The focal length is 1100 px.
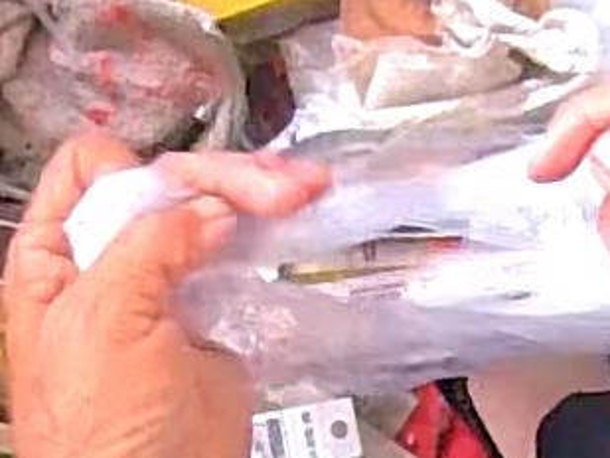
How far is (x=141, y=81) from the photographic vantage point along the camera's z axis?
19.52 inches

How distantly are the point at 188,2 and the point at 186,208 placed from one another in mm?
215

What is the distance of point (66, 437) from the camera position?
0.906 feet

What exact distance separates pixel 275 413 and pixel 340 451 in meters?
0.03

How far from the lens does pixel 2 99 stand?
0.53 metres

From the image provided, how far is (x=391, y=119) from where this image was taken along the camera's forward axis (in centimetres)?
45.2

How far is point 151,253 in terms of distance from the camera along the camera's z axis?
11.15 inches

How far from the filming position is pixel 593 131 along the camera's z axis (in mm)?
286

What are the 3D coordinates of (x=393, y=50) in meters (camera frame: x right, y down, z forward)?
(0.035, -0.070, 0.430)

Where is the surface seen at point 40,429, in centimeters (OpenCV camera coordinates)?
(-6.1, 4.7, 27.9)

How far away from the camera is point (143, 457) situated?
279 millimetres

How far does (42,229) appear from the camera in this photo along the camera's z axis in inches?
11.89

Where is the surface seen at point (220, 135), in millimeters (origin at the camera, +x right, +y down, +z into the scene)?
(-36, -42, 497)

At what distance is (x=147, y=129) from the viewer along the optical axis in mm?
499

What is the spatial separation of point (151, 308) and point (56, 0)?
0.889ft

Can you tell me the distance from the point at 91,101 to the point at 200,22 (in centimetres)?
6.6
